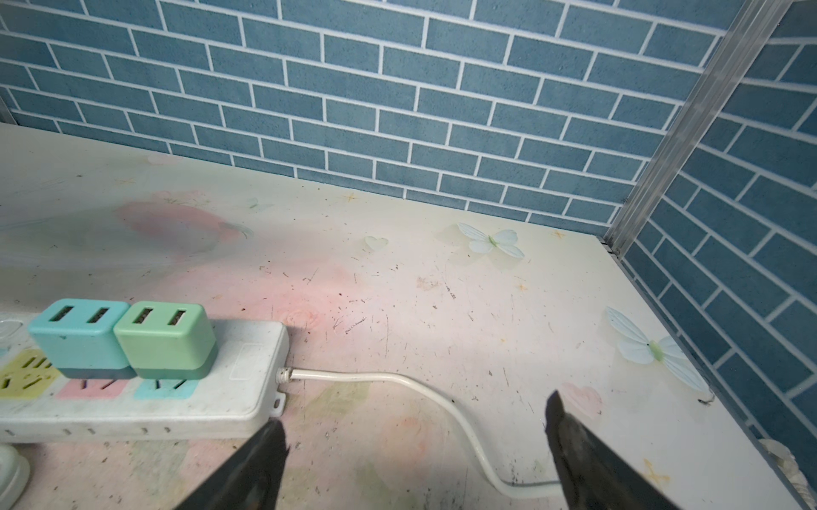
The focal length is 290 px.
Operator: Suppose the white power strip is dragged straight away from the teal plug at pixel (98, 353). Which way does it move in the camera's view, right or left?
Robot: right
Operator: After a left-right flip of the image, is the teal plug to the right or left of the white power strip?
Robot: right
